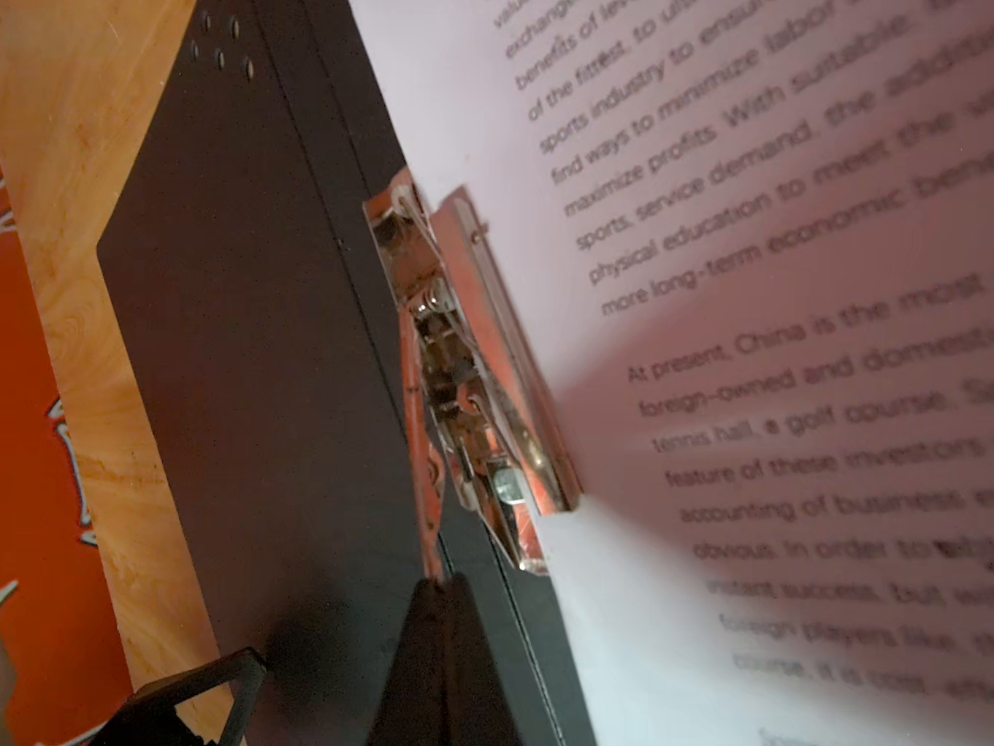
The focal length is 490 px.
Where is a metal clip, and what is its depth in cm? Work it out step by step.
Position in the image: (472, 379)
Opposite edges: (447, 199), (507, 555)
Apparent size = √((507 - 447)² + (555 - 199)²) = 361 px
Real size ≈ 8.5 cm
Depth = focal length · real size / apparent size = 490 · 8.5 / 361 = 11.5 cm
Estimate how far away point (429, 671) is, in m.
0.069
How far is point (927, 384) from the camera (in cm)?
6.9
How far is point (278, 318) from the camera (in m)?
0.183
